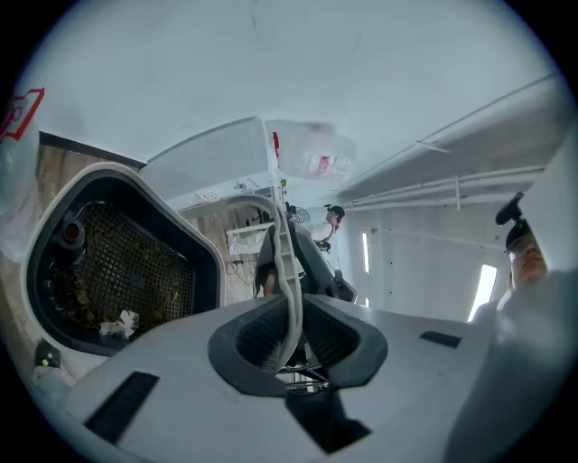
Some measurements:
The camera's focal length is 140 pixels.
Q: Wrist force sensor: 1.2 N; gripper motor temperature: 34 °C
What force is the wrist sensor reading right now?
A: The wrist force sensor reads 1.2 N.
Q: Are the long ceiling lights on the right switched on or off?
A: Switched on
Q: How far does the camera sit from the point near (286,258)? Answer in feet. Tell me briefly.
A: Somewhere near 0.4 ft.
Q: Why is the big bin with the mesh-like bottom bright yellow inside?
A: It's black inside, not yellow.
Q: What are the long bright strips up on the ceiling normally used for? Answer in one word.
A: Lighting
